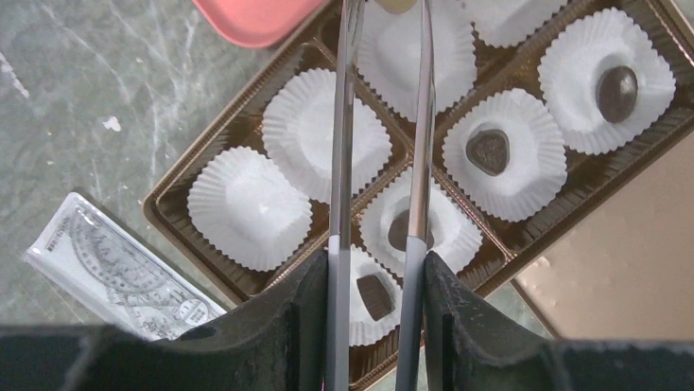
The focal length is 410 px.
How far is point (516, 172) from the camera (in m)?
0.30
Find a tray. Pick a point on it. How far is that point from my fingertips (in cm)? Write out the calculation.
Where the fingertips would meet: pixel (379, 257), depth ~ 14.9 cm
Tray: pixel (515, 241), depth ~ 27.6 cm
Ahead = object depth - fingertip depth = 27.6 - 14.9 = 12.7 cm
Right of the fingertips ~ 8.7 cm
Down from the fingertips ~ 0.5 cm
Distance = sqrt(ahead**2 + right**2 + down**2) = sqrt(12.7**2 + 8.7**2 + 0.5**2) = 15.4 cm
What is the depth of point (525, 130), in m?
0.29
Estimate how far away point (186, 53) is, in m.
0.29
